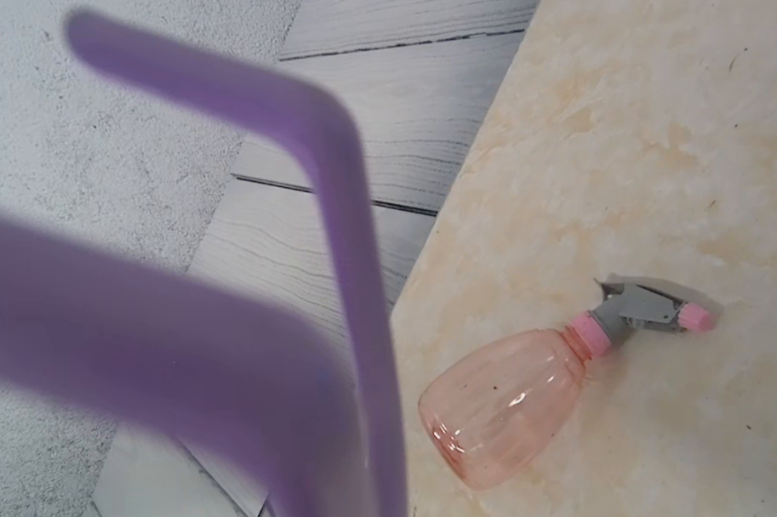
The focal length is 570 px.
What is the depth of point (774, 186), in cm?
35.8
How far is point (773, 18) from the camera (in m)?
0.399
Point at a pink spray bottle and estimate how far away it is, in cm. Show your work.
Pixel: (496, 406)
Edges: (439, 452), (662, 288)
Size in pixels = √((662 − 439)² + (452 − 288)²) = 277 px
Physical size ≈ 18.5 cm
Depth = focal length × physical size / size in pixels = 570 × 18.5 / 277 = 38.1 cm
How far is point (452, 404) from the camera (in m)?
0.401
